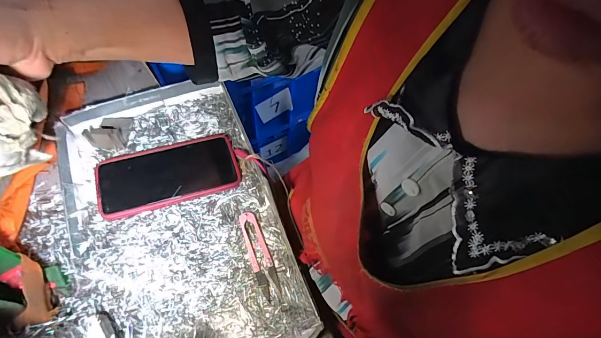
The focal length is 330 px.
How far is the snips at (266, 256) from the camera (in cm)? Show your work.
Opposite edges: (242, 213), (270, 300)
Physical size across the line of sight: about 10.5 cm
Size in pixels = sqrt((270 - 242)^2 + (300 - 213)^2) = 91 px
Depth = focal length * physical size / size in pixels = 330 * 10.5 / 91 = 38.1 cm
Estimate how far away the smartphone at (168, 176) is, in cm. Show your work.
Opposite edges: (96, 194), (237, 159)
Physical size across the line of sight: about 17.8 cm
Size in pixels = sqrt((237 - 96)^2 + (194 - 159)^2) = 145 px
Depth = focal length * physical size / size in pixels = 330 * 17.8 / 145 = 40.5 cm
